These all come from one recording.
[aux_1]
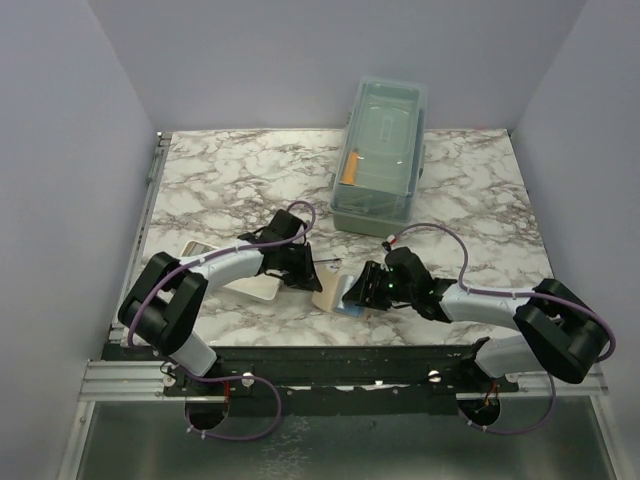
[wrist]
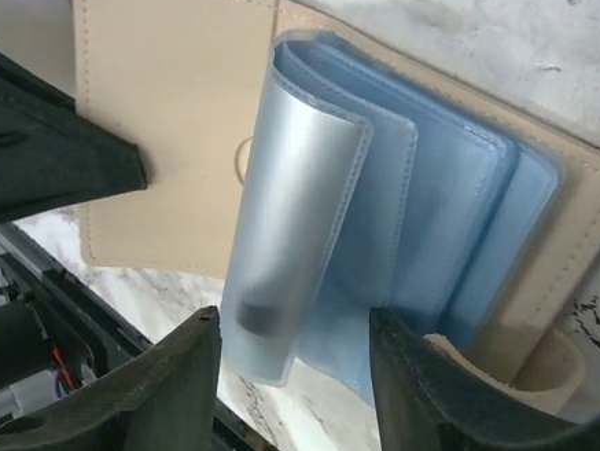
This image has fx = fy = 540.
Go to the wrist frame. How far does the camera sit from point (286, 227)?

0.129 metres

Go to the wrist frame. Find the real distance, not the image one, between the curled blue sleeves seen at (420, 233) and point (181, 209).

0.092 metres

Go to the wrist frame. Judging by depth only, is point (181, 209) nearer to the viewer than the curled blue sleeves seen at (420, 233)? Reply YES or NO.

NO

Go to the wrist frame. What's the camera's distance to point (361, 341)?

0.146 metres

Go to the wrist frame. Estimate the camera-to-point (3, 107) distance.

0.156 metres

